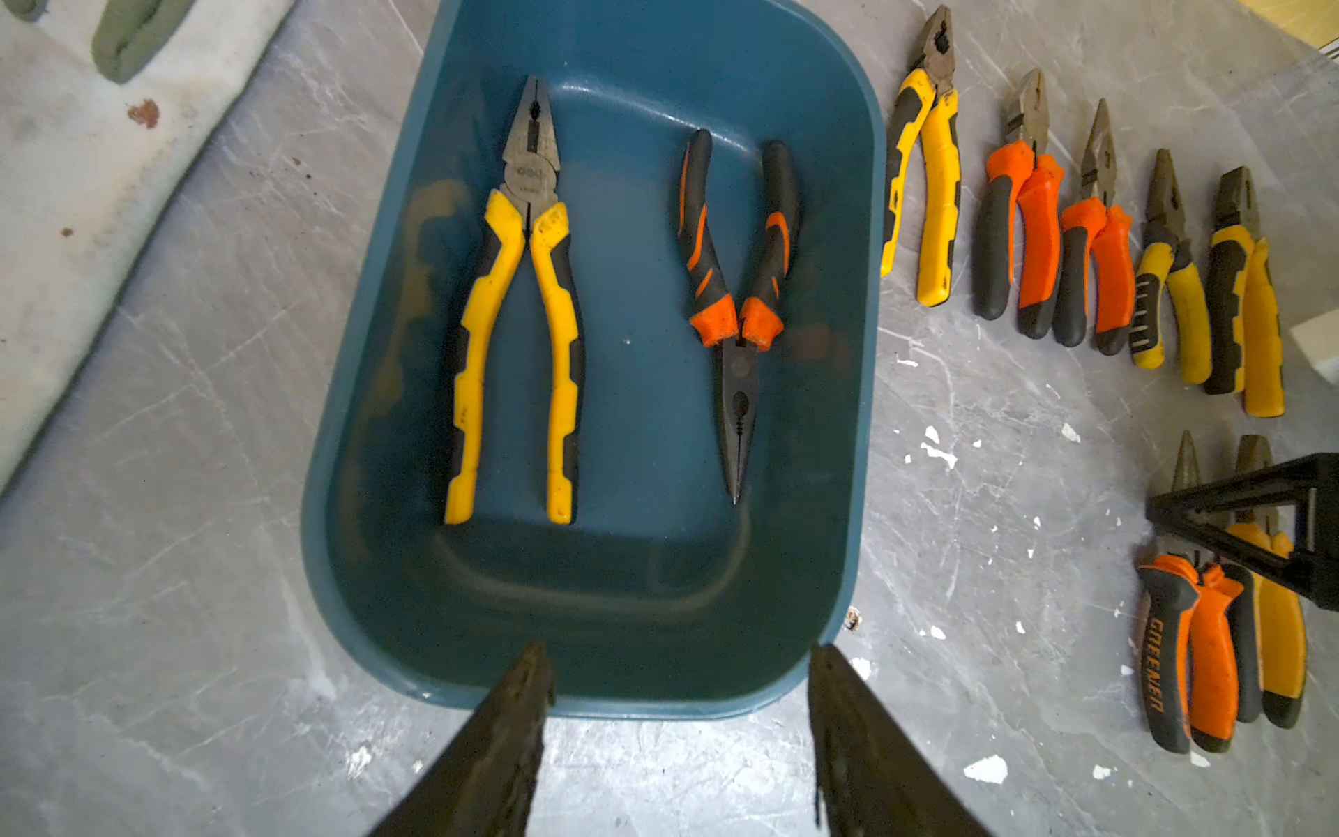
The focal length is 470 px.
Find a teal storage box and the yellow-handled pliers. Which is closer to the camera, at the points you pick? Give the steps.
Teal storage box: at (676, 600), depth ≈ 19.8 cm
Yellow-handled pliers: at (927, 97), depth ≈ 26.6 cm
Depths: 19.8 < 26.6
Answer: teal storage box
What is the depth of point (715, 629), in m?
0.18
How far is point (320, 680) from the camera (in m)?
0.17
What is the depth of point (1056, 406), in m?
0.28
